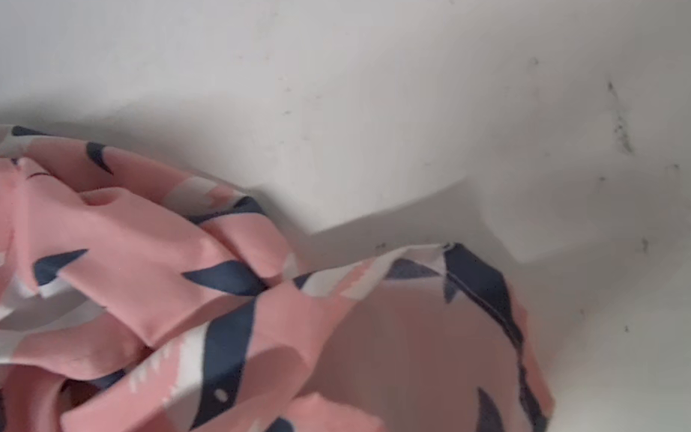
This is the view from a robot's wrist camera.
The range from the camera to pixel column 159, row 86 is 23 cm.
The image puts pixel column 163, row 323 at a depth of 17 cm.
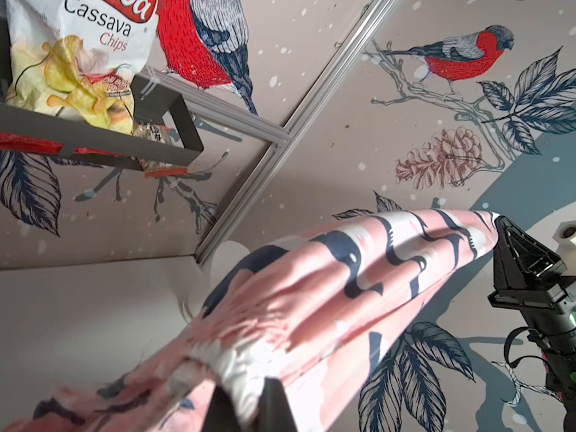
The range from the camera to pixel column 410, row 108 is 79 cm.
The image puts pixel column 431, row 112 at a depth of 77 cm.
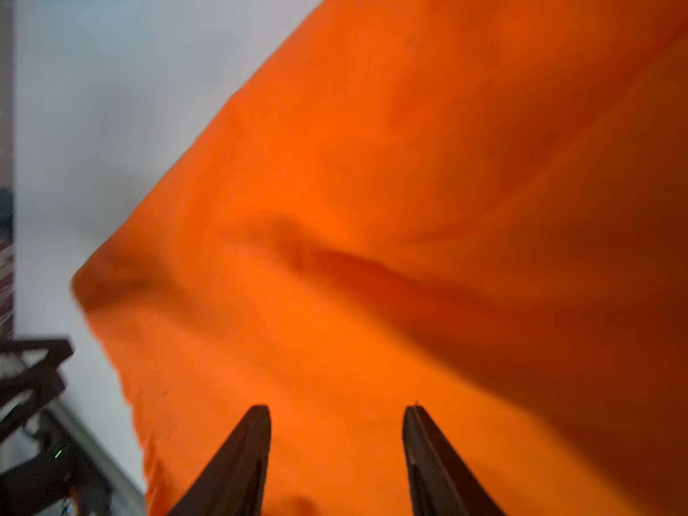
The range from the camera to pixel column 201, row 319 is 21 cm.
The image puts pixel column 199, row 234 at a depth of 20 cm.
